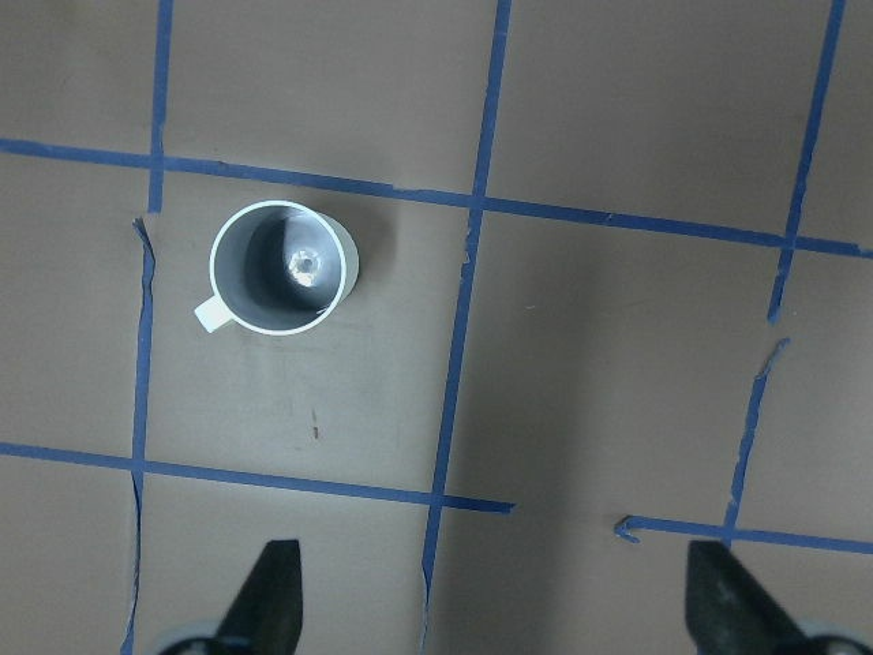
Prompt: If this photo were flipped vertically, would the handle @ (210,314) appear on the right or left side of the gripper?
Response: Left.

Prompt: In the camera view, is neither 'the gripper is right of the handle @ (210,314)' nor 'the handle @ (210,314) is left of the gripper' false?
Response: Yes.

